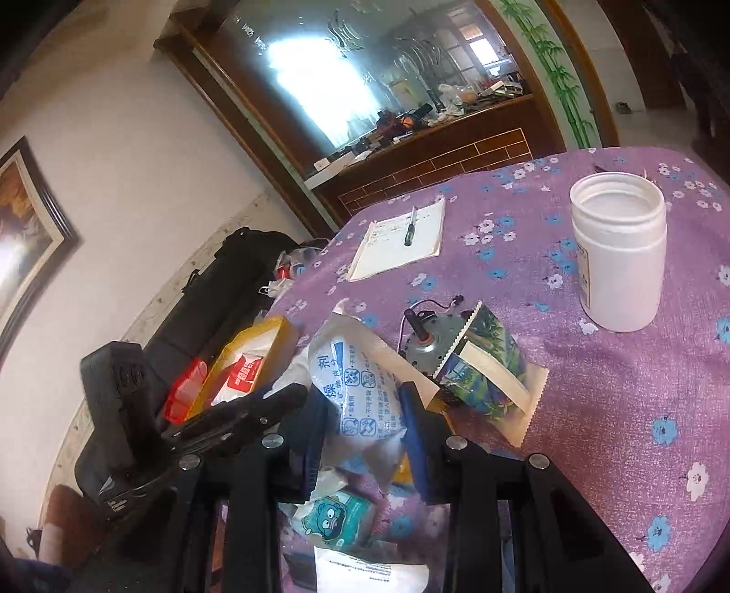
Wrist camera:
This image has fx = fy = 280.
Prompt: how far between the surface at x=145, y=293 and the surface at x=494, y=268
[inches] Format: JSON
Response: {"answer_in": 62.6}

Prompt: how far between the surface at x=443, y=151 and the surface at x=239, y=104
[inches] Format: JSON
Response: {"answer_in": 51.3}

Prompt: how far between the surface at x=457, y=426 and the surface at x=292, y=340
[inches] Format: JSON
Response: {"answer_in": 11.6}

